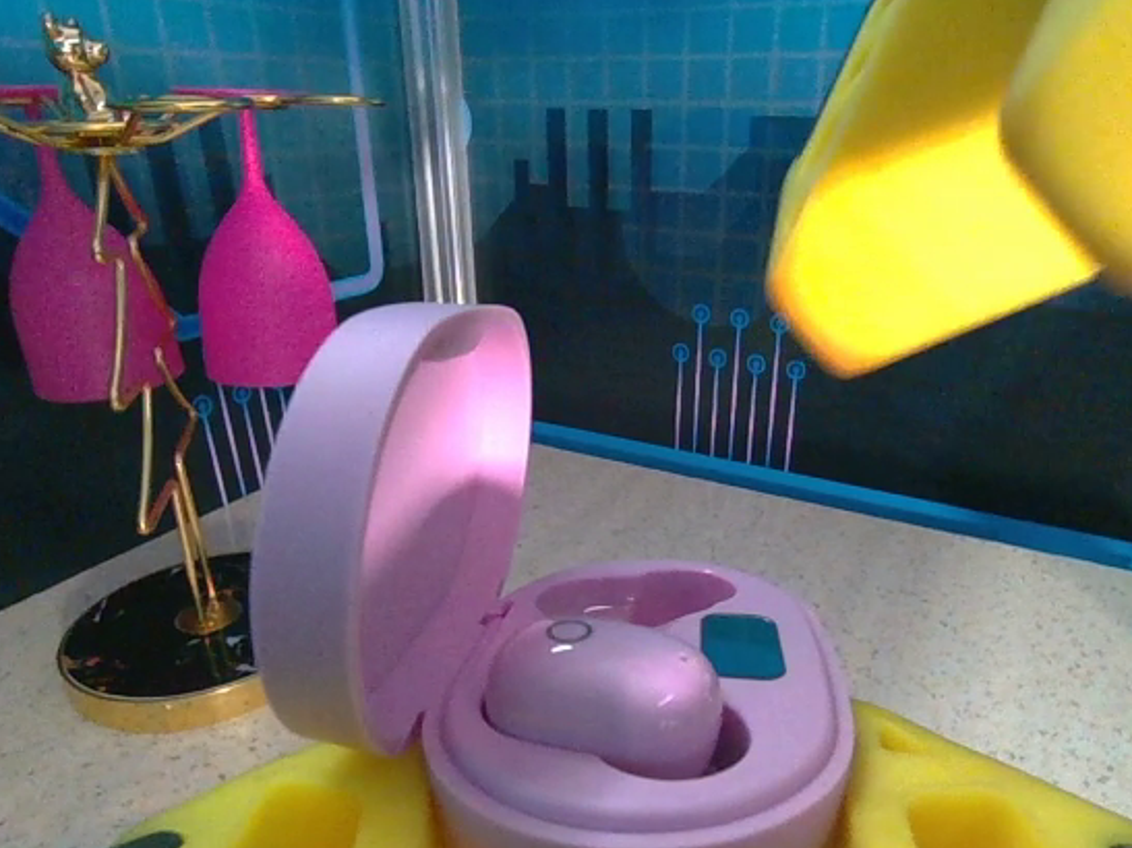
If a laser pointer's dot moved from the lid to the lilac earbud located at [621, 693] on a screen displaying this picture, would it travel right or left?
right

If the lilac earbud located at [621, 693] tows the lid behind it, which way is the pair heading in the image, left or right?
right

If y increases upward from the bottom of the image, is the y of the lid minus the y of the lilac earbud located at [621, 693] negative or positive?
positive

